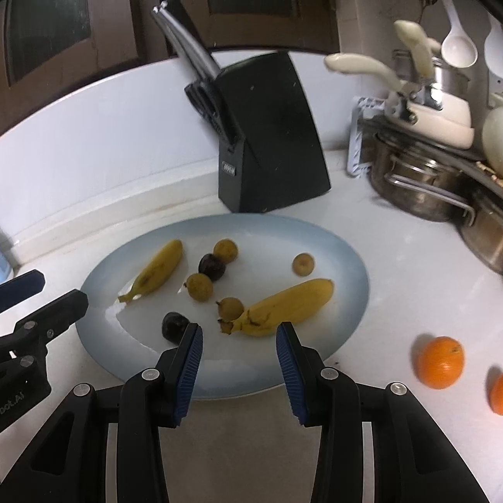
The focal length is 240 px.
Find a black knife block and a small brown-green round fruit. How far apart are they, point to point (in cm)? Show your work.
Black knife block: at (272, 165), depth ~ 29.3 cm
Small brown-green round fruit: at (199, 287), depth ~ 22.1 cm
Gap across the image ~ 17.3 cm
Depth gap = 29.3 - 22.1 = 7.2 cm
Straight-line distance = sqrt(gap across the image**2 + depth gap**2) = sqrt(17.3**2 + 7.2**2) = 18.7 cm
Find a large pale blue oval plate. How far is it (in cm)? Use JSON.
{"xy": [124, 339], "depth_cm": 20.5}
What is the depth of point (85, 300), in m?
0.126
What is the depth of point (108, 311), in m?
0.231
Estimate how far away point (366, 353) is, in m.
0.177
